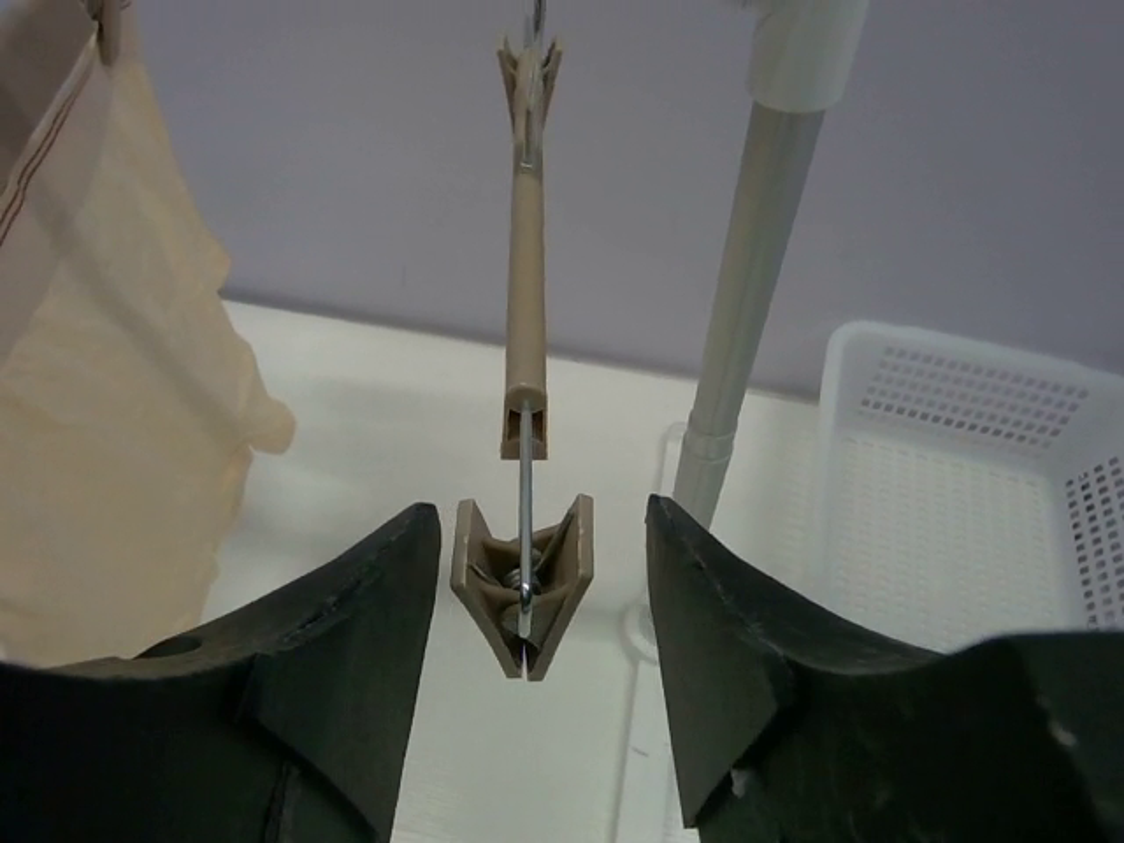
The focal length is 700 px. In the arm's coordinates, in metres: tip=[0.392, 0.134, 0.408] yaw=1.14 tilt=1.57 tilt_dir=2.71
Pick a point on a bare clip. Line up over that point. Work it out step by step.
Bare clip: at (522, 598)
Going straight down, the gripper lands at: (551, 839)
Gap right in the picture ≈ -0.003 m
Gap up in the picture ≈ -0.020 m (measured parallel to the ground, though from here the point appears above the landing spot)
Picture right, in the arm's axes = (cos(yaw), sin(yaw)) = (cos(1.14), sin(1.14)) = (0.418, 0.909)
Picture up, in the arm's axes = (-sin(yaw), cos(yaw)) = (-0.909, 0.418)
Move = gap right * picture right + gap up * picture up = -0.003 * (0.418, 0.909) + (-0.020) * (-0.909, 0.418) = (0.017, -0.011) m
Target = tip + move = (0.392, 0.134) + (0.017, -0.011) = (0.409, 0.123) m
Length of the move = sqrt(0.017^2 + (-0.011)^2) = 0.02025 m
Lined up before the move (within 0.02 m)? 0.02025 >= 0.02, so no
